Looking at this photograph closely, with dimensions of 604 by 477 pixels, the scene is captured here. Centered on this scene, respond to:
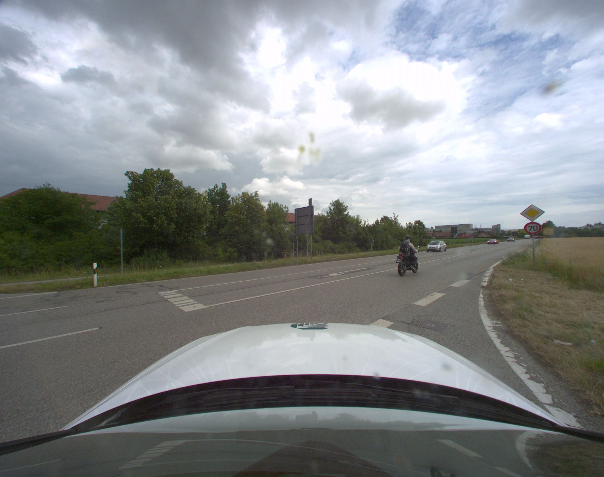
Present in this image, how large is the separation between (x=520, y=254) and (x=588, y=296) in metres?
10.6

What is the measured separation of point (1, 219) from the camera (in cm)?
1763

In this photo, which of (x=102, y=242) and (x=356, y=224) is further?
(x=356, y=224)

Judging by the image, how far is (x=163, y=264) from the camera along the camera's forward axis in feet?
60.5

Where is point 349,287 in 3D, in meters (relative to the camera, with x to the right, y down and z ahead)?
(1.43, 1.65, 7.42)

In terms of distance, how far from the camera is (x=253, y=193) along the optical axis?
80.4 feet

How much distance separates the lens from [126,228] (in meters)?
17.2

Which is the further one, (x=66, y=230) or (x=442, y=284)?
(x=66, y=230)

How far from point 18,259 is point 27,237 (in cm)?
235

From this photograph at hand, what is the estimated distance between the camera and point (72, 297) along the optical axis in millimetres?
7601

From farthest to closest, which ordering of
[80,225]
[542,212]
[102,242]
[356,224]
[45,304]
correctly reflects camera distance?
[356,224] > [80,225] > [102,242] > [542,212] > [45,304]

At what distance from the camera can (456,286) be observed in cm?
713

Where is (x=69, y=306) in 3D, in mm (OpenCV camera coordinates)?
(-6503, 1880, 6198)

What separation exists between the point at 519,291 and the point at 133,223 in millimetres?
22230

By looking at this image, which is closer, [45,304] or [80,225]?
[45,304]

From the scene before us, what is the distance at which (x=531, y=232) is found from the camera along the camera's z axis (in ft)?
35.3

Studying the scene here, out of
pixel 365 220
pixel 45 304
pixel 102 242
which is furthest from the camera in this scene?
pixel 365 220

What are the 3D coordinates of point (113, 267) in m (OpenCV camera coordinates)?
(-14.71, 2.31, 17.23)

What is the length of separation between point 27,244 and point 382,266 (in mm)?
24788

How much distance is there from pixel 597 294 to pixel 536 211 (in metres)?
6.38

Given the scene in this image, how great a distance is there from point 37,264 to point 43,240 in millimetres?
3965

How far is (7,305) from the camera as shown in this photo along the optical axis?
21.9 feet

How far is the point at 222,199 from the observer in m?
28.3
